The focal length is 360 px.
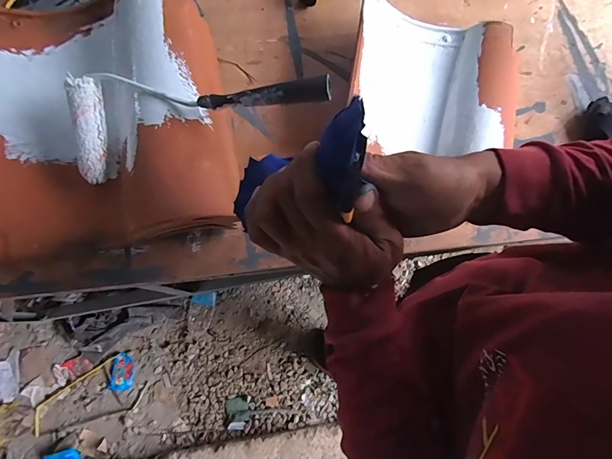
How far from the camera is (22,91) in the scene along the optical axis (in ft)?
1.445

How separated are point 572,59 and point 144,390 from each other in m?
1.515

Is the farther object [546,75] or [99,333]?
[99,333]

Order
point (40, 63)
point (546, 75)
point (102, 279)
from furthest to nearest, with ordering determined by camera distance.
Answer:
point (546, 75), point (102, 279), point (40, 63)

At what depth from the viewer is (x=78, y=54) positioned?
464 mm

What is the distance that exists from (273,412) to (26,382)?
0.870 m

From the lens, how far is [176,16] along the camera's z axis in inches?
16.38

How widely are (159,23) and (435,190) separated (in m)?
0.365

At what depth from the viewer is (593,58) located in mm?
693

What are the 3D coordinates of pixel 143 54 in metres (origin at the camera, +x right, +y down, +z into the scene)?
(-0.184, -0.198, 0.408)

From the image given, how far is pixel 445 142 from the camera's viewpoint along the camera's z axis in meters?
0.619

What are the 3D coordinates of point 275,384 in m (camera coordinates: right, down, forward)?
(-0.110, 0.555, 1.286)

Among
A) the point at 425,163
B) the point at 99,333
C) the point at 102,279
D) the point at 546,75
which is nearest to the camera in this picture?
the point at 425,163

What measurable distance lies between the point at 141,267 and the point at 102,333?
888 mm

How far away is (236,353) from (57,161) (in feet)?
3.364

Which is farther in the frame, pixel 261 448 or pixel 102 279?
pixel 261 448

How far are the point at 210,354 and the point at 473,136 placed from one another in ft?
3.694

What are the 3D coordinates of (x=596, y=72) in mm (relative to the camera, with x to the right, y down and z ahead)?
(556, -299, 688)

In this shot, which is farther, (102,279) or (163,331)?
(163,331)

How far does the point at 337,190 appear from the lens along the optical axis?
237 millimetres

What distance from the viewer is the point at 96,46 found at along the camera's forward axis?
1.505ft

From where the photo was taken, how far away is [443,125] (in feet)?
2.062

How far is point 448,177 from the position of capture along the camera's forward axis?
241 mm
